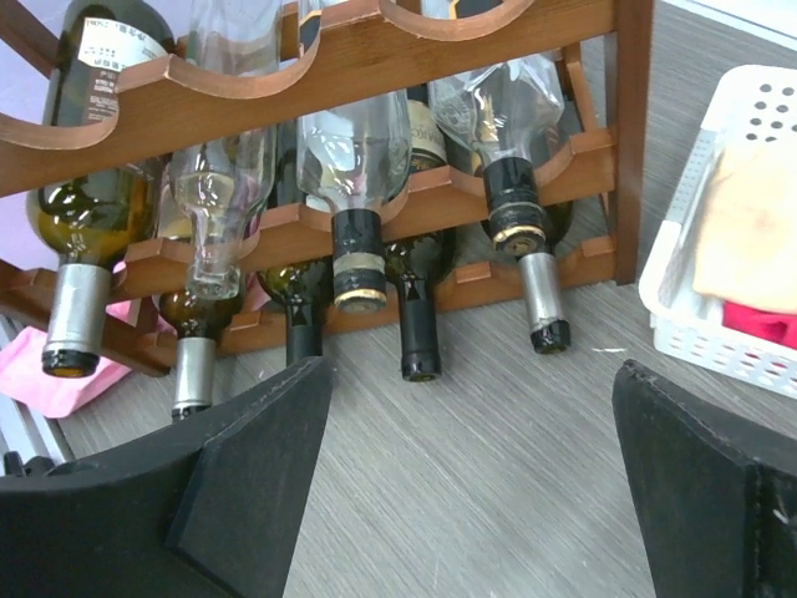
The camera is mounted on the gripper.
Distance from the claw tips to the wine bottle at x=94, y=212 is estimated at 32.9 centimeters.
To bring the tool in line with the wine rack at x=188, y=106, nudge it left.
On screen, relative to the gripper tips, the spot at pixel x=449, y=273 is higher.
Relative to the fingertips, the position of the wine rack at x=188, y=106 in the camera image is higher.
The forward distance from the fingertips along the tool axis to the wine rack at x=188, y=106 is 13.9 centimeters.
